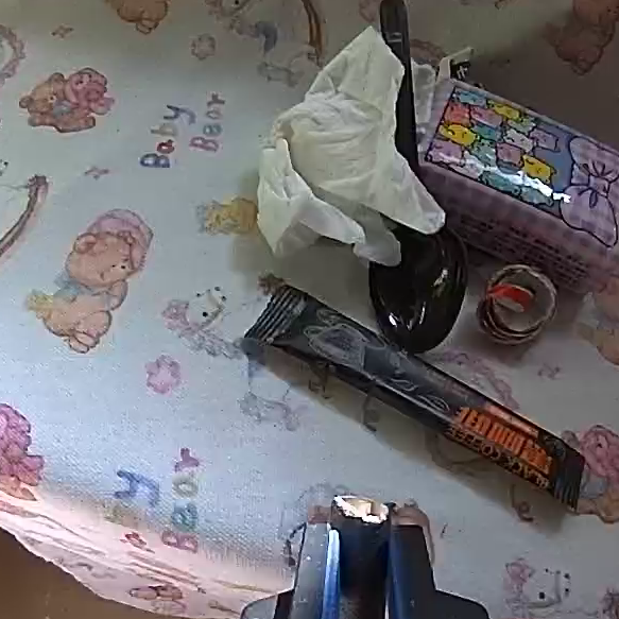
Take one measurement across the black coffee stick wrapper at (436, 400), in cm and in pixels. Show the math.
Physical size ≈ 10.2 cm
Endpoints: (260, 315), (585, 473)
Apparent size = √((585 − 260)² + (473 − 315)²) = 361 px
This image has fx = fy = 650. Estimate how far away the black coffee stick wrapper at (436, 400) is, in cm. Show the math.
Depth = focal length × physical size / apparent size = 650 × 10.2 / 361 = 18.4 cm
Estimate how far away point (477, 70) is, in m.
0.226
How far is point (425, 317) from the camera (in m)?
0.179
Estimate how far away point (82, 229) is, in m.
0.182
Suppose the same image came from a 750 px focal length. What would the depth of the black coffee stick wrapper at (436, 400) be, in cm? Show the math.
Depth = focal length × physical size / apparent size = 750 × 10.2 / 361 = 21.2 cm
